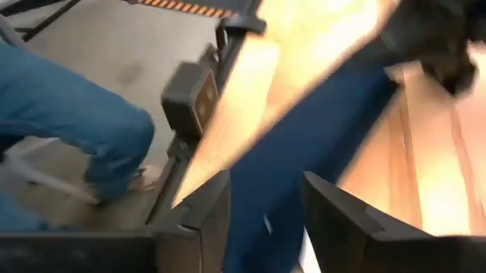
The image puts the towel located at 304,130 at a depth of 22.1 centimeters.
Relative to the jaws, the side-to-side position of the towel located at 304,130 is 4.3 centimeters right.
